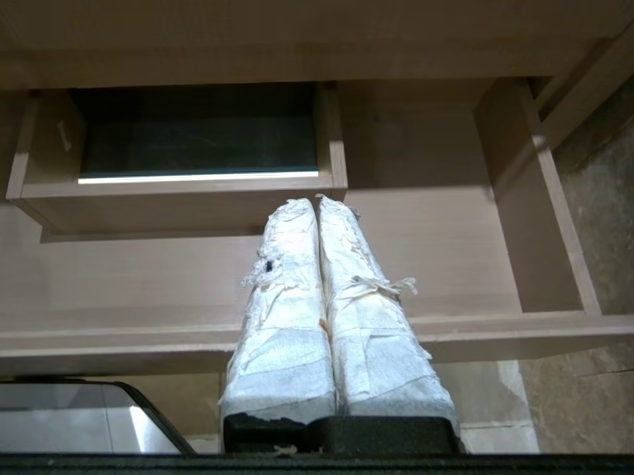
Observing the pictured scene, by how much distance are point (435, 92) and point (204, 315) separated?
476mm

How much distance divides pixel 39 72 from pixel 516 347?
1.868 ft

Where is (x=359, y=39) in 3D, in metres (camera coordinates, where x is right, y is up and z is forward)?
(0.043, 0.204, 0.443)

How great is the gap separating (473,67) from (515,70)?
0.06 metres

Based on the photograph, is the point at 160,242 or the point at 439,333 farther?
the point at 160,242

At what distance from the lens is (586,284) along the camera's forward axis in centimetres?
48.4

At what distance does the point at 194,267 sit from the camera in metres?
0.57

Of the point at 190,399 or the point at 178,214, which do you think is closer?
the point at 178,214

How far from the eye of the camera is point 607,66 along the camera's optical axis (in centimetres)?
51.8

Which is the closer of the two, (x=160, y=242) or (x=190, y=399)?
(x=160, y=242)

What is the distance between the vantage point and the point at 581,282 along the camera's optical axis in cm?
48.5

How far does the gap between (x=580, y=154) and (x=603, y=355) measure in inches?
11.02

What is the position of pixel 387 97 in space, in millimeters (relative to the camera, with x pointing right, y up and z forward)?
(107, 216, 667)

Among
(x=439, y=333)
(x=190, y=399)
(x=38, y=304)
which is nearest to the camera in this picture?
(x=439, y=333)

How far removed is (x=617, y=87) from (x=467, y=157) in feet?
0.63

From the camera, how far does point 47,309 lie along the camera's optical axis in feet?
1.73

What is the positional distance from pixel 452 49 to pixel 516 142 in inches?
7.29

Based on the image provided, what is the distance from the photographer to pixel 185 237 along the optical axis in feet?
1.92

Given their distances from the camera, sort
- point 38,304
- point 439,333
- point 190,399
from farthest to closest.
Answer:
point 190,399, point 38,304, point 439,333

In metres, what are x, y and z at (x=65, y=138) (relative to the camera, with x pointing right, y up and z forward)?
(-0.359, 0.142, 0.574)

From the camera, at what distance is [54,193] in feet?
1.58

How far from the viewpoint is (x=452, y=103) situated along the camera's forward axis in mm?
692

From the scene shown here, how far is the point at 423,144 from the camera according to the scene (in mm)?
672
